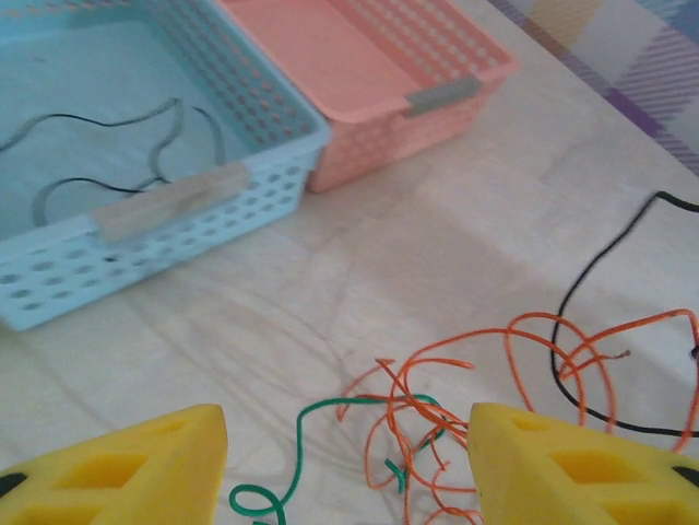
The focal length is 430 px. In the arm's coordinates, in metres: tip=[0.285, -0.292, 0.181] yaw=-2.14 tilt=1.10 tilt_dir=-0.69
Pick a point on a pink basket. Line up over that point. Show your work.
Pink basket: pixel (401, 73)
Spot straight below the gripper: (272, 512)
Error right in the picture ≈ 0.096 m
Error up in the picture ≈ 0.406 m
Picture right, in the arm's axes = (cos(yaw), sin(yaw)) = (cos(-2.14), sin(-2.14)) = (-0.539, -0.842)
Picture up, in the arm's axes = (-sin(yaw), cos(yaw)) = (0.842, -0.539)
Move = error right · picture right + error up · picture up = 0.096 · (-0.539, -0.842) + 0.406 · (0.842, -0.539) = (0.290, -0.300) m
Goal = tip + move = (0.285, -0.292) + (0.290, -0.300) = (0.575, -0.592) m
Length of the move = √(0.290² + (-0.300)²) = 0.417 m
Lined up already (within 0.02 m)? 0.417 ≥ 0.02, so no
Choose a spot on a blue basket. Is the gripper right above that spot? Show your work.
Blue basket: pixel (105, 60)
Spot straight below the gripper: (272, 512)
Error right in the picture ≈ -0.178 m
Error up in the picture ≈ 0.334 m
Picture right, in the arm's axes = (cos(yaw), sin(yaw)) = (cos(-2.14), sin(-2.14)) = (-0.539, -0.842)
Picture up, in the arm's axes = (-sin(yaw), cos(yaw)) = (0.842, -0.539)
Move = error right · picture right + error up · picture up = -0.178 · (-0.539, -0.842) + 0.334 · (0.842, -0.539) = (0.377, -0.030) m
Goal = tip + move = (0.285, -0.292) + (0.377, -0.030) = (0.662, -0.322) m
Length of the move = √(0.377² + (-0.030)²) = 0.378 m
Lined up (within 0.02 m)? 0.378 ≥ 0.02, so no
